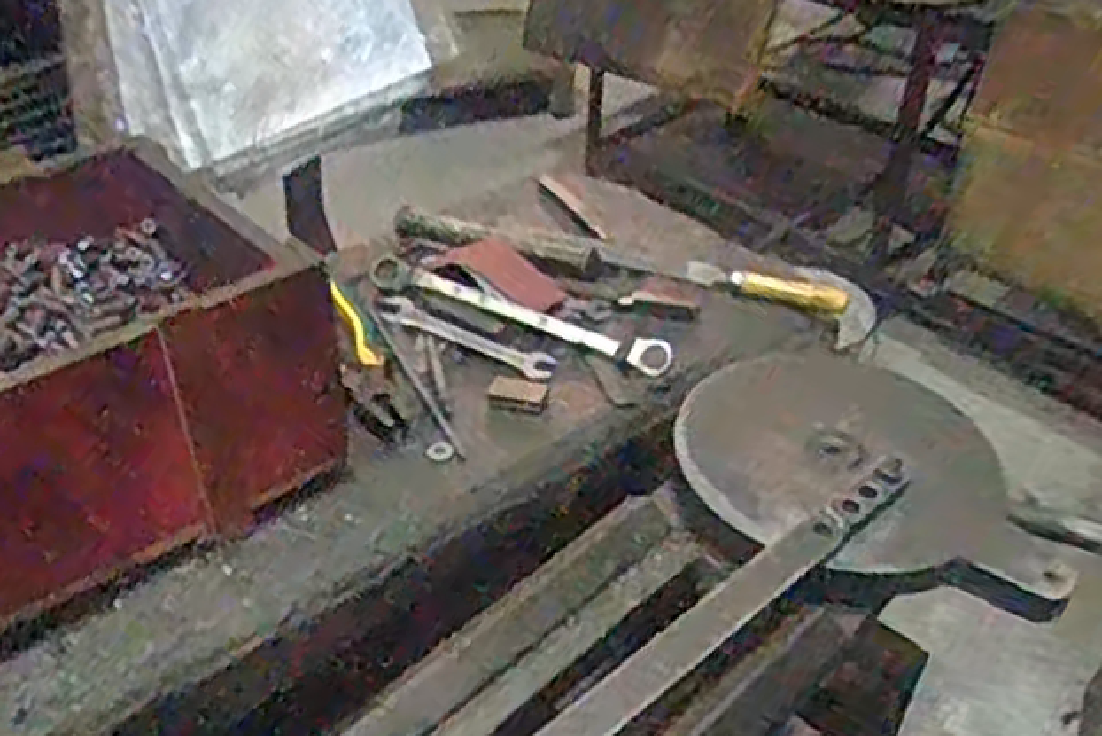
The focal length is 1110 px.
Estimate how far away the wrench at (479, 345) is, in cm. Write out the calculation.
Edge pixels: (380, 304), (552, 373)
True span parallel to the image plane: about 13.9 cm
Span in the image = sqrt((552 - 380)^2 + (373 - 304)^2) = 185 px
Distance = focal length * true span / span in the image = 1110 * 13.9 / 185 = 83.4 cm
